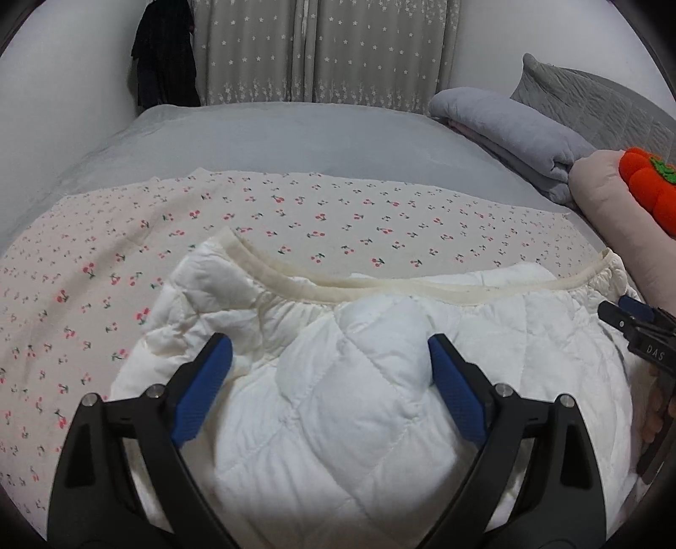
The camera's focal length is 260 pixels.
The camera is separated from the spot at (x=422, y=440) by three inches.
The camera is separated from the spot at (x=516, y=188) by nineteen inches.
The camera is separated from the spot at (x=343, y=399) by four inches.
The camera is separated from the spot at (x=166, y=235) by ten inches.
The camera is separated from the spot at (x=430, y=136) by twenty-eight inches.
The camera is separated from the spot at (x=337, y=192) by thirteen inches.
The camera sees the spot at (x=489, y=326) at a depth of six inches.
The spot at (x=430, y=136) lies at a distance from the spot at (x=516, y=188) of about fourteen inches.
